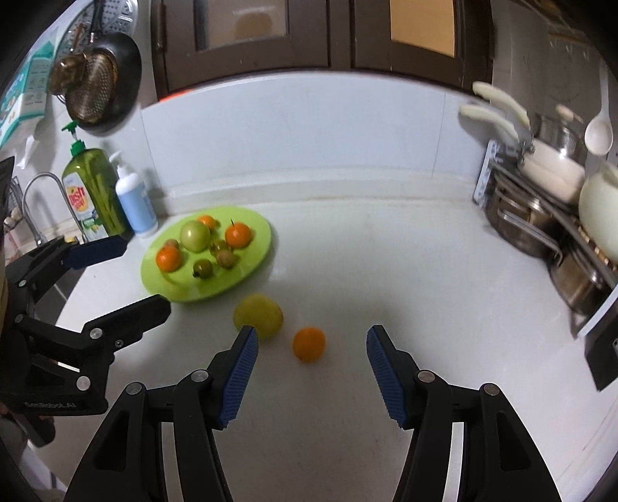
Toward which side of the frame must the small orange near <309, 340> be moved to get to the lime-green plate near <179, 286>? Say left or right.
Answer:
Left.
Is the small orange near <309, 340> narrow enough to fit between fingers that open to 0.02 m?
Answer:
No.
